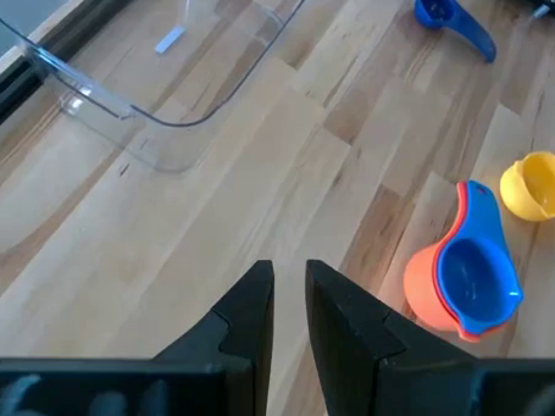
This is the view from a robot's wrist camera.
Input: Judging by depth only, is the surface at <275, 179> nearer to the viewer than the surface at <278, 33>? Answer yes or no.
Output: Yes
Input: Judging by depth only, is the surface at <375, 184> nearer to the viewer than the surface at <317, 281>? Answer yes or no.
Output: No
Input: Judging by depth only, is the surface at <516, 243> nearer to the viewer than the surface at <401, 349>? Answer yes or no.
Output: No
Input: does the surface at <35, 67> sit further than 70 centimetres away from the lens
Answer yes or no.
Output: No
Input: Measure the straight-line distance from the surface at <401, 349> to the surface at <275, 179>. I need it in centimetres. No need to be exact. Don't use digits.
Output: Thirty-three centimetres
